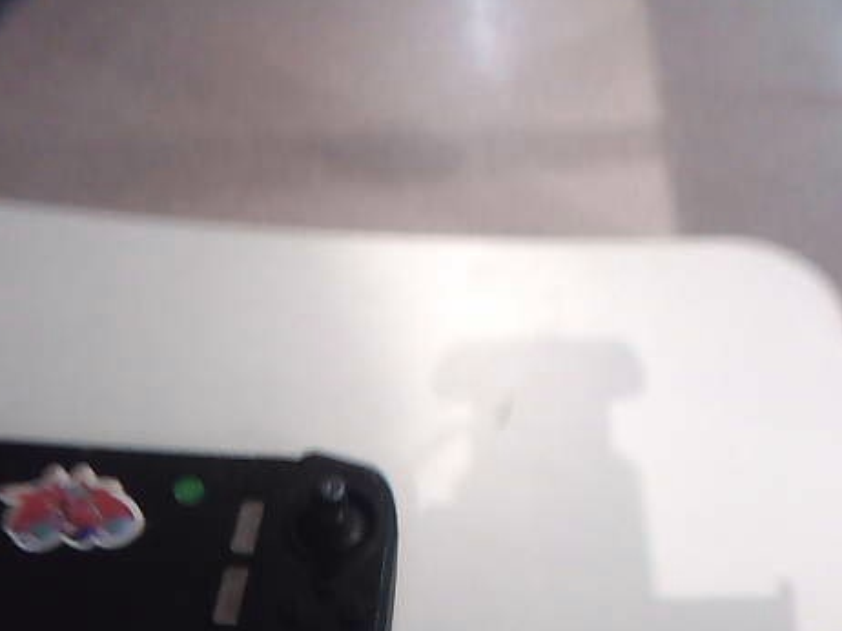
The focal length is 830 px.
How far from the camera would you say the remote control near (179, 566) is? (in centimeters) 27.7
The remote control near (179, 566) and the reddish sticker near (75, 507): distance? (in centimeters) 4.5
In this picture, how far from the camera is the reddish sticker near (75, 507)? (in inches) 11.4
